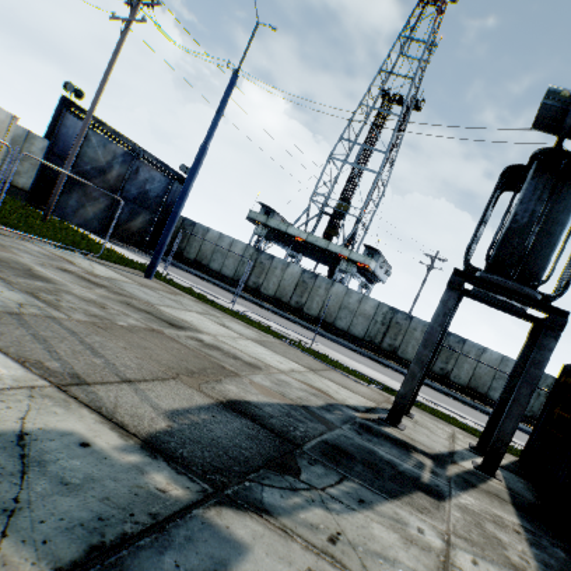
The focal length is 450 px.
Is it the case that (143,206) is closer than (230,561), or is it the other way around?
(230,561)

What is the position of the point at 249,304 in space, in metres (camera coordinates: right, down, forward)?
(-2.11, 1.31, 28.14)

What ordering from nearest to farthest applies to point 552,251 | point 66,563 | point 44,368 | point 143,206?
point 66,563 < point 44,368 < point 552,251 < point 143,206

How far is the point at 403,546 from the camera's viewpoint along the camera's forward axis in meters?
3.98

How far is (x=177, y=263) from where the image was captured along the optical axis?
33.2 metres

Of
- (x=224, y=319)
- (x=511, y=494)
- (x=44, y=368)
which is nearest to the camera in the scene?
(x=44, y=368)

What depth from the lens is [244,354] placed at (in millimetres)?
10108

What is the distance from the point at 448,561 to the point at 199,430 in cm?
286

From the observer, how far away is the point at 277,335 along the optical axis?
16.8m

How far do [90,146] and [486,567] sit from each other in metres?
29.2

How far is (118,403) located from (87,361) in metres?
1.13

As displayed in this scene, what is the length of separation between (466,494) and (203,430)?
433 cm

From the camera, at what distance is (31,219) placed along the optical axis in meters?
17.0

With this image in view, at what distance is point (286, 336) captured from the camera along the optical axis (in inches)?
689

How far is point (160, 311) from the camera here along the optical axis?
11.1 meters

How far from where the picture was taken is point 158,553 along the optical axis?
270 cm

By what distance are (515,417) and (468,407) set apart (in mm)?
15887

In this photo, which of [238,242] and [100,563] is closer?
[100,563]

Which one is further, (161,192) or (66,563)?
(161,192)

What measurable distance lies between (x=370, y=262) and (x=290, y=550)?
37110mm

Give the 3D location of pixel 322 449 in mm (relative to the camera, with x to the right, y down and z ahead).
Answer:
(507, 2225, 5818)

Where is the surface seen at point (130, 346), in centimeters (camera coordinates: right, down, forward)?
(-231, 96, 701)

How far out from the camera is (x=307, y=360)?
13406 millimetres
